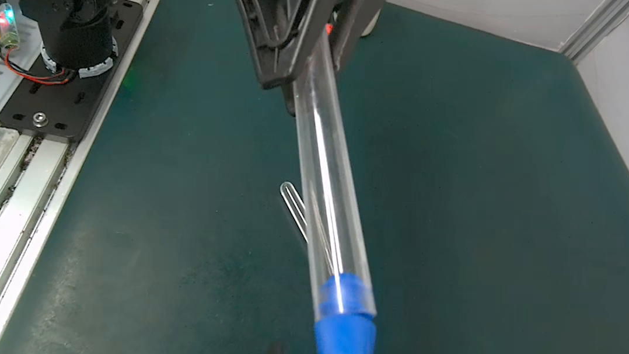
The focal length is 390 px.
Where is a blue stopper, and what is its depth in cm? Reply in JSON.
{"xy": [343, 333], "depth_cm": 9.1}
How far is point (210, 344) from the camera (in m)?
0.31
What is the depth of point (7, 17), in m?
0.40
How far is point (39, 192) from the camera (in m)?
0.34
